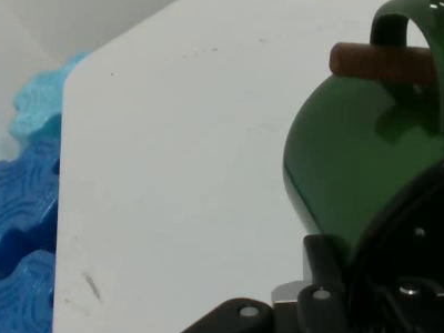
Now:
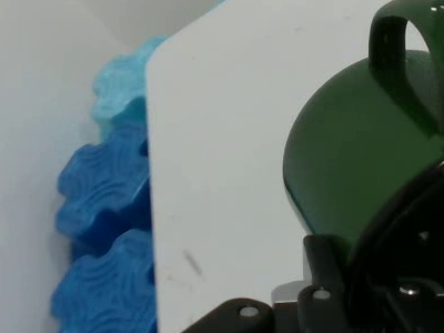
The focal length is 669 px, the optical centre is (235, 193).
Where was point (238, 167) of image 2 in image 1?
[145, 187]
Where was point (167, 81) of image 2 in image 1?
[83, 98]
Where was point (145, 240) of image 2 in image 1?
[51, 261]
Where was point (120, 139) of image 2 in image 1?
[34, 156]
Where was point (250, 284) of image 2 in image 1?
[147, 309]
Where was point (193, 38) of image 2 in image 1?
[112, 55]
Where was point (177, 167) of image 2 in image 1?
[85, 186]
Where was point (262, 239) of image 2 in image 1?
[163, 262]
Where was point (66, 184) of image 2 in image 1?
out of view
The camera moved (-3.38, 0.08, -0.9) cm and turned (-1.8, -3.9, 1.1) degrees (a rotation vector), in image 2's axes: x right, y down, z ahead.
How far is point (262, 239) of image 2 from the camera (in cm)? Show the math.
Same point in image 1: (163, 262)
Lens distortion: small
With the camera's turn undone = (163, 262) rotated by (1.8, 3.9, -1.1) degrees = (210, 241)
Parallax in x = 210 - 262 = -52 px
Pixels from centre = 210 - 235 = -25 px
Depth = (focal length · move right - pixels from centre · move ahead) / parallax = (669 · (-3.38) - (-25) · (-0.9)) / (-52) = (-2261.22 - 22.5) / (-52) = -2283.72 / (-52) = 43.9 cm
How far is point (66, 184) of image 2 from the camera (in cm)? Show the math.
Same point in image 1: out of view, so can't triangulate
Depth ≈ 66.0 cm
